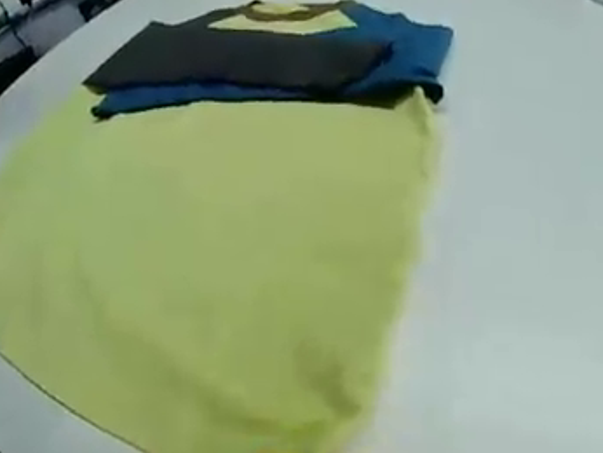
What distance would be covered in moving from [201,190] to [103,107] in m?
0.171

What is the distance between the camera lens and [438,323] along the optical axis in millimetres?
137

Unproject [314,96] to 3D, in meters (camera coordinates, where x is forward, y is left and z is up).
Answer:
(0.240, -0.009, 0.089)

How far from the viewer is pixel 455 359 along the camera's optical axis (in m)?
0.127

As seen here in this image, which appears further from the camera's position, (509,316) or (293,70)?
(293,70)

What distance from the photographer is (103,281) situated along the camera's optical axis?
0.172m

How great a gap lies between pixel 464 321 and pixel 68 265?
8.19 inches

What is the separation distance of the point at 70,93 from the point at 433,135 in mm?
387

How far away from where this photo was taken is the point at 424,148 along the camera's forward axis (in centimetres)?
19.6

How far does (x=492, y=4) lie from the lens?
380mm

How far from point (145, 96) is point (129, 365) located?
0.745 feet

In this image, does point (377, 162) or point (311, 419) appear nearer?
point (311, 419)

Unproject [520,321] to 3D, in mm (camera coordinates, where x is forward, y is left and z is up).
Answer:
(132, -93, -36)

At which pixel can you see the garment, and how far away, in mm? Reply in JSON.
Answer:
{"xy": [213, 246], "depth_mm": 174}

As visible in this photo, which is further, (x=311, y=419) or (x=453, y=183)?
(x=453, y=183)

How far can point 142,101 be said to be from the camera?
274 mm

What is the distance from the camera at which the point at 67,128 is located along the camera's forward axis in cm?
28.4

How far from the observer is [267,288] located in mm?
156
